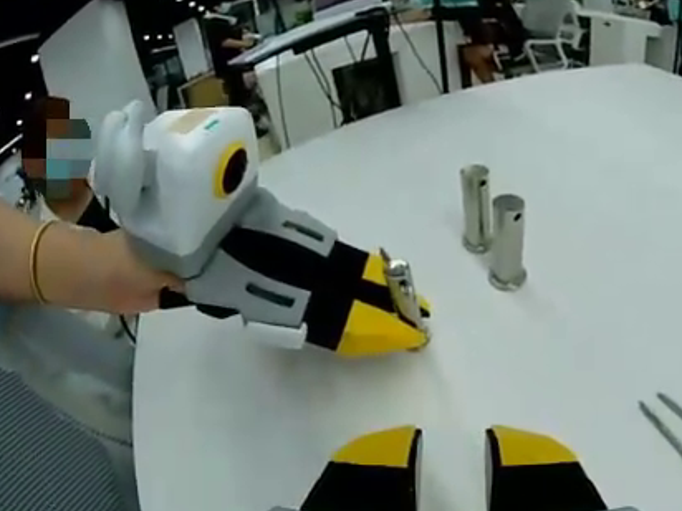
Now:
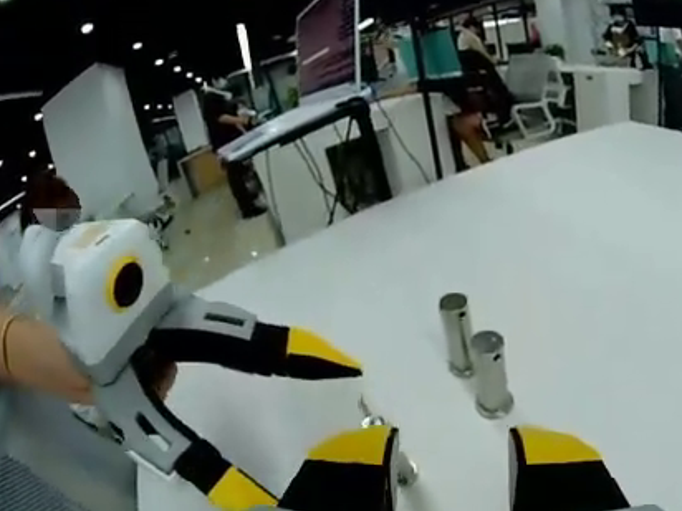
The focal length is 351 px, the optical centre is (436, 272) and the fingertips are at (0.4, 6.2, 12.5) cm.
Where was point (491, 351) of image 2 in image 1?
[512, 209]
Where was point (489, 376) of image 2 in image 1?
[506, 240]
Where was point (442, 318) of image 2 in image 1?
[462, 186]
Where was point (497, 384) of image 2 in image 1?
[513, 251]
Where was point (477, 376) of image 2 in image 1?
[492, 249]
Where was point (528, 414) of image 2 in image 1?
[540, 294]
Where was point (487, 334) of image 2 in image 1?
[508, 197]
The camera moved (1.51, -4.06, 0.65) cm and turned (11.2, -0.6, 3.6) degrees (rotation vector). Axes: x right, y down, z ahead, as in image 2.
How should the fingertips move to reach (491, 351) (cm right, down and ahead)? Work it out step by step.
Match in image 1: (512, 209)
Lens distortion: small
Corrected for the turn = (512, 209) rotated by (-11.2, 0.6, -3.6) degrees = (513, 273)
Parallax in y = 273 - 351 = -78 px
Pixels from centre = 273 - 272 = 1 px
Depth = (focal length × move down - pixels from centre × move ahead) / parallax = (351 × (-4.06) - 1 × 0.65) / (-78) = (-1425.06 - 0.65) / (-78) = -1425.71 / (-78) = 18.3 cm
Right of the camera = (x - centre x) × depth / focal length = (491 - 436) × 18.3 / 351 = 2.9 cm
Down from the camera = (y - centre y) × depth / focal length = (351 - 272) × 18.3 / 351 = 4.1 cm
From the fingertips = (right, down, depth) - fingertips = (2.9, 4.1, 18.3) - (0.4, 6.2, 12.5) = (2.5, -2.1, 5.8) cm
Is that point where the fingertips would close? no
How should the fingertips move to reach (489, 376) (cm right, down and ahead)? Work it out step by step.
Match in image 1: (506, 240)
Lens distortion: small
Corrected for the turn = (506, 240) rotated by (-11.2, 0.6, -3.6) degrees = (510, 304)
Parallax in y = 304 - 376 = -72 px
Pixels from centre = 304 - 272 = 32 px
Depth = (focal length × move down - pixels from centre × move ahead) / parallax = (351 × (-4.06) - 32 × 0.65) / (-72) = (-1425.06 - 20.8) / (-72) = -1445.86 / (-72) = 20.1 cm
Right of the camera ≈ 3.1 cm
Down from the camera ≈ 6.2 cm
From the fingertips = (right, down, depth) - fingertips = (3.1, 6.2, 20.1) - (0.4, 6.2, 12.5) = (2.7, 0.0, 7.6) cm
Is that point where the fingertips would close? no
